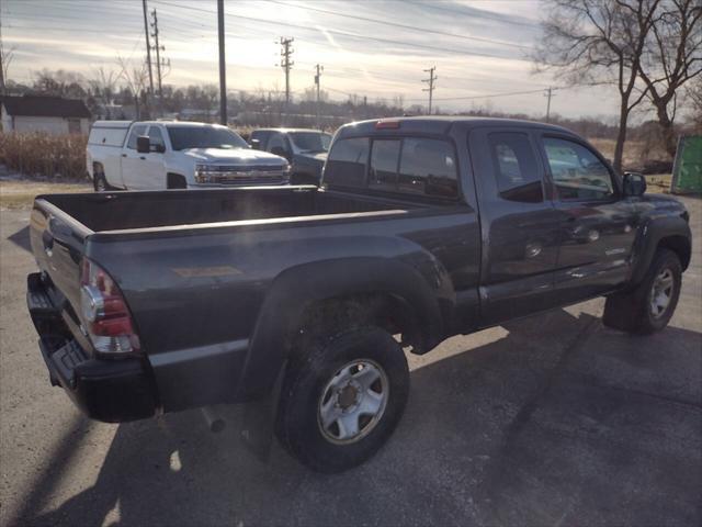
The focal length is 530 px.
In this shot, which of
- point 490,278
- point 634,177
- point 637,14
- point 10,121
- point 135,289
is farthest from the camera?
point 10,121

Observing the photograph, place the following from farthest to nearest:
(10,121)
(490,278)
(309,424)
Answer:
(10,121) > (490,278) > (309,424)

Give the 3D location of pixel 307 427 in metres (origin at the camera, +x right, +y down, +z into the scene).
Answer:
(-0.22, 0.85, 2.75)

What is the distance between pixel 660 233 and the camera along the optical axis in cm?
475

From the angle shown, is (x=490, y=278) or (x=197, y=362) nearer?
(x=197, y=362)

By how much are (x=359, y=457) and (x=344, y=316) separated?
0.79m

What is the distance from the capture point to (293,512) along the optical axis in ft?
8.70

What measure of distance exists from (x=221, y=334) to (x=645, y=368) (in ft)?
11.9

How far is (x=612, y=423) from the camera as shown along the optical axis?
3531 millimetres

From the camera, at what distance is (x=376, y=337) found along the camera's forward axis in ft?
9.54

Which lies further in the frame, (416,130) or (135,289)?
(416,130)

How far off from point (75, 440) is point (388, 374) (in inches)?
75.5

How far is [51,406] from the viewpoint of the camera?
3529 mm

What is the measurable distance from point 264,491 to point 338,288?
1.15 m

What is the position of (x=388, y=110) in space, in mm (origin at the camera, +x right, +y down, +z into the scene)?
(3590, -14517, 50438)

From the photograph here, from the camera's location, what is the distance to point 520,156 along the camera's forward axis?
375 centimetres

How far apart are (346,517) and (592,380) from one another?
8.16 ft

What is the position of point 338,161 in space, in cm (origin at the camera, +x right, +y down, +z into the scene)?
(-11, -86, 452)

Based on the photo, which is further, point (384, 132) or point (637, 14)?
point (637, 14)

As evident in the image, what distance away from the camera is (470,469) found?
300 centimetres

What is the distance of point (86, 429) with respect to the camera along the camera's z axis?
3.30 metres

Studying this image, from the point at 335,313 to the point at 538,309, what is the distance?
177 centimetres

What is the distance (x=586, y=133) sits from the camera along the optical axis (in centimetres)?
5966
